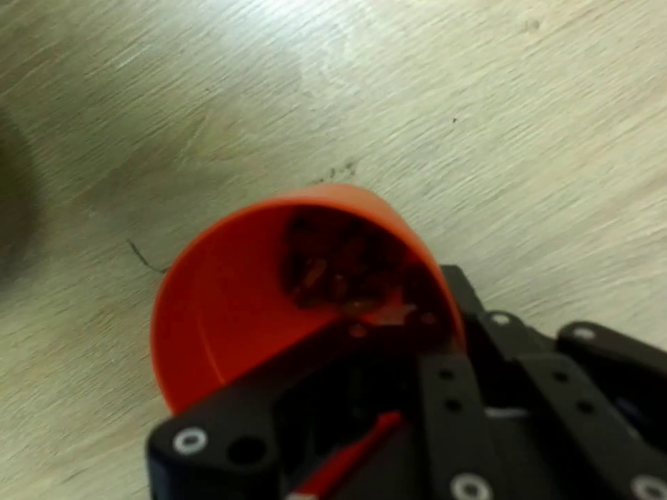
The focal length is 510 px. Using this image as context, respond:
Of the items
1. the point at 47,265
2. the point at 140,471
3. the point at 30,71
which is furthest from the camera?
the point at 47,265

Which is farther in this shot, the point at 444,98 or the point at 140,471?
the point at 444,98

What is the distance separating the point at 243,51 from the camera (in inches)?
10.83

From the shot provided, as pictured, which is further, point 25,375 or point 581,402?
point 25,375

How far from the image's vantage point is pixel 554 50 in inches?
11.21

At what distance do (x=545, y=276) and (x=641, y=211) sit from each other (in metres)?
0.069

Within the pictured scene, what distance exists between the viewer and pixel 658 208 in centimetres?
31.4

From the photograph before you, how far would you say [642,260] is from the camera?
32.2cm

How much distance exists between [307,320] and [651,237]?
22.6 centimetres

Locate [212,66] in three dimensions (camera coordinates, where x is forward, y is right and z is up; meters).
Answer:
(0.276, -0.066, 0.100)

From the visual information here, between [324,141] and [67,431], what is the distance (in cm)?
25.0

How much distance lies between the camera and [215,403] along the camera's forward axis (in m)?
0.095

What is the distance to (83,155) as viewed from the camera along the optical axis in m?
0.285

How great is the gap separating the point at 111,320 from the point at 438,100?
23.5cm

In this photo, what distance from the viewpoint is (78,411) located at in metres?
0.329

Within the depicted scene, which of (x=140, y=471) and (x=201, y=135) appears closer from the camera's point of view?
(x=140, y=471)

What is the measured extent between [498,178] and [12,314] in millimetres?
303

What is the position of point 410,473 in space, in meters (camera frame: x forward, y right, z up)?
(0.082, 0.012, -0.036)

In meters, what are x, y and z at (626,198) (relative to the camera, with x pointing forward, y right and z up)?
(0.311, 0.178, 0.031)

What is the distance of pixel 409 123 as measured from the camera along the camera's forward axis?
29.1 centimetres

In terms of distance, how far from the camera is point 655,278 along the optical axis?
0.326m

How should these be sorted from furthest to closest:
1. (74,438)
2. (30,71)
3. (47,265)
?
1. (74,438)
2. (47,265)
3. (30,71)

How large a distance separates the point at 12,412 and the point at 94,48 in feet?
0.763
